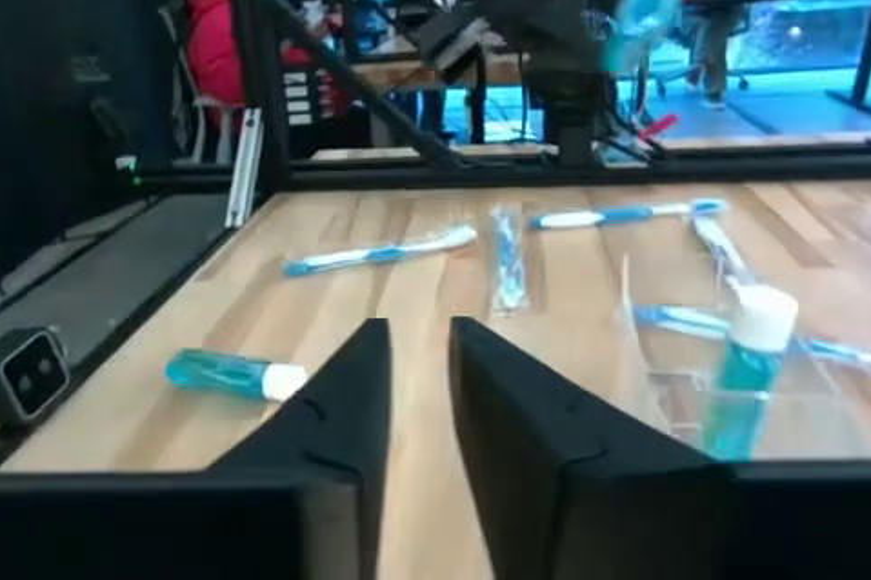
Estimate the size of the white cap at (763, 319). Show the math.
Physical span ≈ 2.5 cm
Edges: (758, 349), (770, 288)
Apparent span = √((770 − 758)² + (349 − 288)²) = 62 px
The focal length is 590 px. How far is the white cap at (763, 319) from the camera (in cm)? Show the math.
Depth = focal length × physical span ÷ apparent span = 590 × 2.5 ÷ 62 = 23.8 cm
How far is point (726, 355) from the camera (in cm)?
24.9
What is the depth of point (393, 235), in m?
0.593
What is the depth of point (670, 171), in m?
0.646
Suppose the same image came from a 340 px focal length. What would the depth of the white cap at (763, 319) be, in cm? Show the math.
Depth = focal length × physical span ÷ apparent span = 340 × 2.5 ÷ 62 = 13.7 cm
